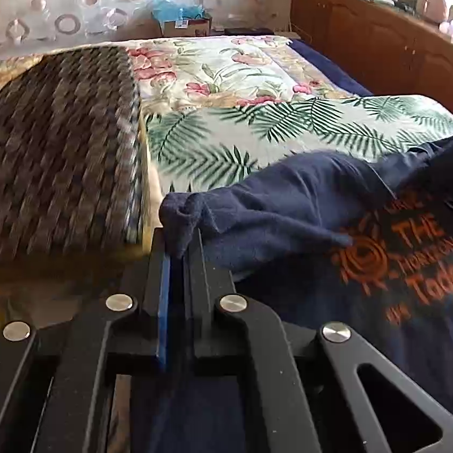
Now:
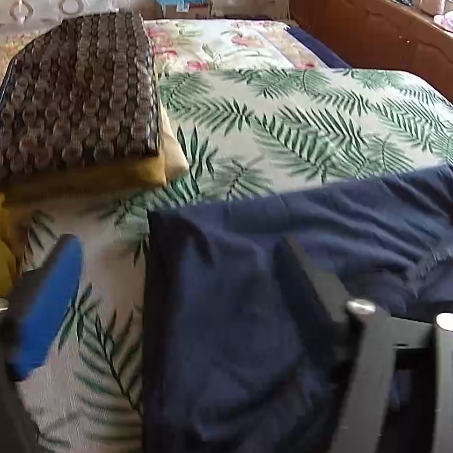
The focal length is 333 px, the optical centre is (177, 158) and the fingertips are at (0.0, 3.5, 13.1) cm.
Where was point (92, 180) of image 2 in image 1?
[68, 267]
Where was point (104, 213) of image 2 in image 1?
[89, 296]
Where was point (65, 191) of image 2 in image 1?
[41, 275]
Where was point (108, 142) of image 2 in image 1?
[79, 234]
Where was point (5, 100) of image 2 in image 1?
out of view
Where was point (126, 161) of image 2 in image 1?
[103, 252]
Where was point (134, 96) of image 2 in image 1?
[113, 168]
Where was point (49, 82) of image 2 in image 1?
[22, 140]
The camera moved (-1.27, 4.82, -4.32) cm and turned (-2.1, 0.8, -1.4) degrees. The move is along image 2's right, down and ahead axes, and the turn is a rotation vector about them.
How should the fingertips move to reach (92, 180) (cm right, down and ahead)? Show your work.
Same point in image 1: (68, 267)
Lens distortion: too large to triangulate
Depth ≈ 25.5 cm
Right of the camera ≈ -6.7 cm
Down from the camera ≈ 1.7 cm
Offset = (right, down, depth) − fingertips = (-6.7, 1.7, 25.5) − (0.0, 3.5, 13.1) = (-6.7, -1.8, 12.4) cm
Between the fingers? no
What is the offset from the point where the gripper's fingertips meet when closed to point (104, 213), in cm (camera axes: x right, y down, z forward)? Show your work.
Same point in image 1: (89, 296)
Lens distortion: too large to triangulate
Depth ≈ 27.2 cm
Right of the camera ≈ -6.1 cm
Down from the camera ≈ 4.6 cm
Offset = (right, down, depth) − fingertips = (-6.1, 4.6, 27.2) − (0.0, 3.5, 13.1) = (-6.1, 1.1, 14.1) cm
Between the fingers? no
